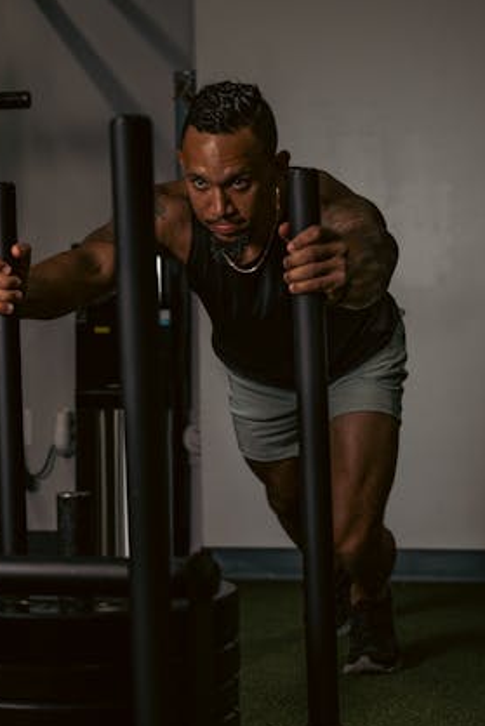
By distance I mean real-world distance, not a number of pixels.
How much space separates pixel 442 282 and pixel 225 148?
224 centimetres

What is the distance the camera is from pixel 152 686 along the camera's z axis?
4.65 feet

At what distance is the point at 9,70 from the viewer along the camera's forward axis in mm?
5203

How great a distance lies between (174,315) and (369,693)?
189cm

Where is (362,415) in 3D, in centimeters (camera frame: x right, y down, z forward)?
(24, 11, 303)

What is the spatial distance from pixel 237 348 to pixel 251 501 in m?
1.74

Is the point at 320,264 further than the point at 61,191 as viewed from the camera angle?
No

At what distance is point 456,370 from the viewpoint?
4521mm

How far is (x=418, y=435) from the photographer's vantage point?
4.54 m

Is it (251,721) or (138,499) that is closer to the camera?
(138,499)

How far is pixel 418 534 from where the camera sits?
4.55m

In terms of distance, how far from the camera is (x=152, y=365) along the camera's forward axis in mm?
1439

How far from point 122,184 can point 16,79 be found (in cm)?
391

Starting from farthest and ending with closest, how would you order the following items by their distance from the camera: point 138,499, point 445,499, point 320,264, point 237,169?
point 445,499 → point 237,169 → point 320,264 → point 138,499

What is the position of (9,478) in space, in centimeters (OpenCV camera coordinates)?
(-33, 16, 208)

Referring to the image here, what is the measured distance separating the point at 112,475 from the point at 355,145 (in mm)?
1243

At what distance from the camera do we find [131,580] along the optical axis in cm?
142

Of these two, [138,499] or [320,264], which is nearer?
[138,499]

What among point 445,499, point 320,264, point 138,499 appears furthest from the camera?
point 445,499

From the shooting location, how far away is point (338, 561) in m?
3.22

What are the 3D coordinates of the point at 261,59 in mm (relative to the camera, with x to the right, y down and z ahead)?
(57, -923, 4632)

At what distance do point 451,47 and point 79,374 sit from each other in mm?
1488

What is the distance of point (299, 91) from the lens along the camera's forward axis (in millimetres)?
4615
